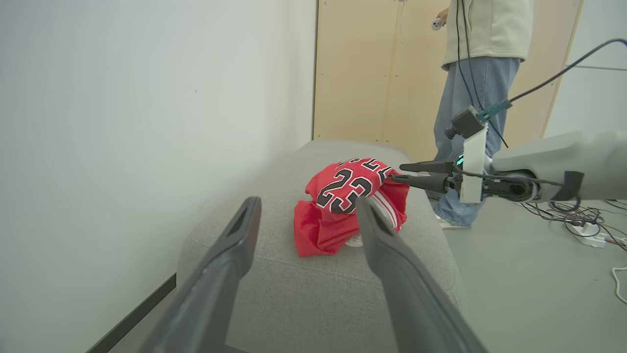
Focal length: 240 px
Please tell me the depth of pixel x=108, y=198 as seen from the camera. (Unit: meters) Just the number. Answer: 0.552
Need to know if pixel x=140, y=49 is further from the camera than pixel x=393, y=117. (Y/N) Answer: N
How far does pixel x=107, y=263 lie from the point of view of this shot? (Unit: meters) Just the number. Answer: 0.569
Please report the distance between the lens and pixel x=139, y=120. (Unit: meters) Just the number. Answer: 0.593
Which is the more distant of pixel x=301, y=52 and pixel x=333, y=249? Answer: pixel x=301, y=52
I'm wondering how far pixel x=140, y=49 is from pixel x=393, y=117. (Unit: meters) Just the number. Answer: 1.802
